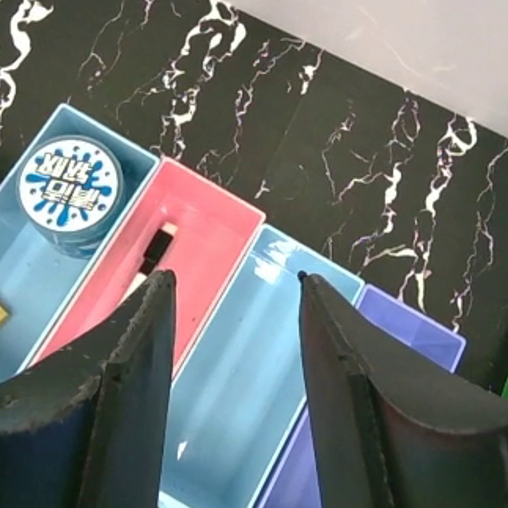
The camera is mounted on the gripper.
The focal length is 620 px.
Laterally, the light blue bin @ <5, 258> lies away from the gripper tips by 16.0 centimeters to the left.
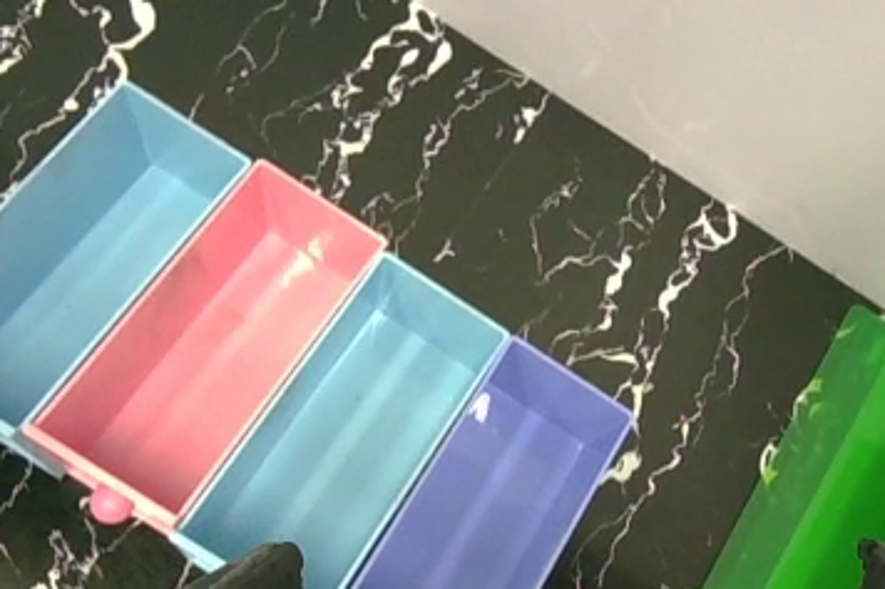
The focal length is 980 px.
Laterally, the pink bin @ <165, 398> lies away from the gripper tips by 20.9 centimeters to the left.
